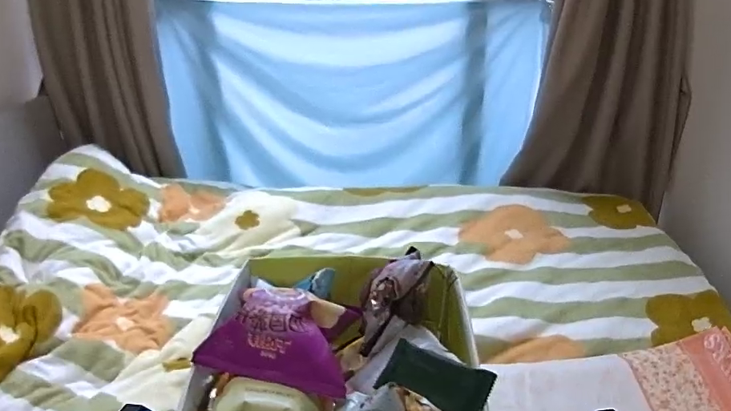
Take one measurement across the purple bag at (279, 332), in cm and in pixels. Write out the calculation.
Actual size ≈ 7.4 cm
Opposite edges: (267, 381), (291, 289)
Apparent size = √((291 − 267)² + (381 − 289)²) = 95 px
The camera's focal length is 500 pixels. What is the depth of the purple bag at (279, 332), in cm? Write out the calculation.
Depth = focal length × actual size ÷ apparent size = 500 × 7.4 ÷ 95 = 38.9 cm
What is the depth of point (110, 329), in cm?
80.7
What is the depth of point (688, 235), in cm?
116.5
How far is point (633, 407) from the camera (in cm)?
47.5
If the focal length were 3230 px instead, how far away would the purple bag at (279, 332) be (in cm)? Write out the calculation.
Depth = focal length × actual size ÷ apparent size = 3230 × 7.4 ÷ 95 = 251.6 cm
